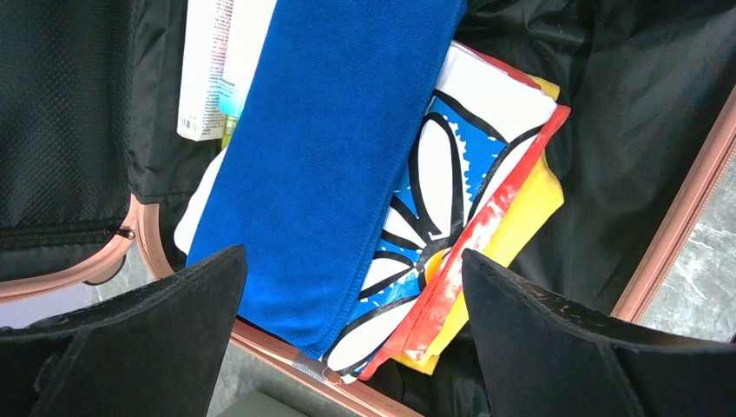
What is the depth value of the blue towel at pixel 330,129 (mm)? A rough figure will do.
281 mm
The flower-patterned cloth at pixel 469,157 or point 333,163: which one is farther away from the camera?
point 333,163
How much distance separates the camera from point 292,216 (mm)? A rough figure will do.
291 mm
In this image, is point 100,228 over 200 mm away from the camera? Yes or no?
yes
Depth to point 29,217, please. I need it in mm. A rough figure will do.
316 mm
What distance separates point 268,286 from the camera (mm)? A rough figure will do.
294 mm
